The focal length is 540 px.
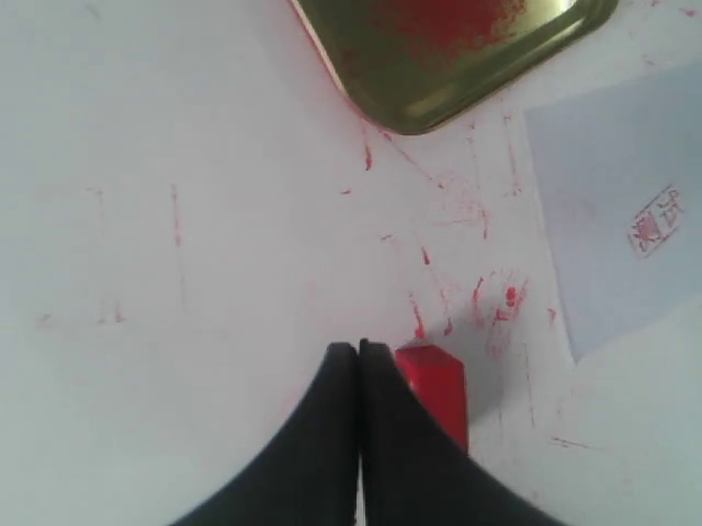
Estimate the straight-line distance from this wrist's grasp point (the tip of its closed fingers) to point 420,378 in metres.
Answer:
0.062

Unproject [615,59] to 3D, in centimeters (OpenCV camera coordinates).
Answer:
(11.0, -7.4, 22.4)

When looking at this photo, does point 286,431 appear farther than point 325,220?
No

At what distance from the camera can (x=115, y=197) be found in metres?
0.159

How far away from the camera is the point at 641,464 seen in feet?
0.804

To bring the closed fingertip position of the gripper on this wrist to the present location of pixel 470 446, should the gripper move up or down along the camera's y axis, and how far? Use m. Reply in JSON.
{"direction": "down", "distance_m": 0.048}

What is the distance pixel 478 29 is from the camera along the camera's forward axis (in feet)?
0.645

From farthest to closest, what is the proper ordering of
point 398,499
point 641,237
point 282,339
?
point 641,237, point 282,339, point 398,499

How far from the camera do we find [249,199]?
0.567 ft

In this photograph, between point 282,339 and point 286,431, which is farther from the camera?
point 282,339

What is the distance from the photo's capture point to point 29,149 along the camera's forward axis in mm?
150

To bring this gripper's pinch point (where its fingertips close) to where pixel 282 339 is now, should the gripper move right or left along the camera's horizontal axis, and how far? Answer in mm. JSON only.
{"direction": "left", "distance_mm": 24}

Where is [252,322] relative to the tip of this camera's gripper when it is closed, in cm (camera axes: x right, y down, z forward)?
(-3.3, -0.4, 5.6)

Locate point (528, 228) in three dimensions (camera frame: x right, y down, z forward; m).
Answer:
(0.071, -0.004, 0.214)

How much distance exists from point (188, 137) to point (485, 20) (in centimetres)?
11.4

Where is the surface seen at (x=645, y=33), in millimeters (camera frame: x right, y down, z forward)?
(124, -86, 229)

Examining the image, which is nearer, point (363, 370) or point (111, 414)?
point (363, 370)

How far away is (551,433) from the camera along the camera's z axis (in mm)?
224

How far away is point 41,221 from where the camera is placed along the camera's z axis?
15.2 centimetres

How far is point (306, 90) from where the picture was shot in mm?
179

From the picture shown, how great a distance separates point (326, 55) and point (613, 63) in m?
0.126

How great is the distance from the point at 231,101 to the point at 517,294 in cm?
13.0

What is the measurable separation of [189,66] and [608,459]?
9.08 inches

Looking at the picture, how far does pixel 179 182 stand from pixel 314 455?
113 millimetres

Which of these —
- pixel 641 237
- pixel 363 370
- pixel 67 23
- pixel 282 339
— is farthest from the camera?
pixel 641 237

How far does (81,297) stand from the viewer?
157 millimetres

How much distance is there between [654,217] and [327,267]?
154 mm
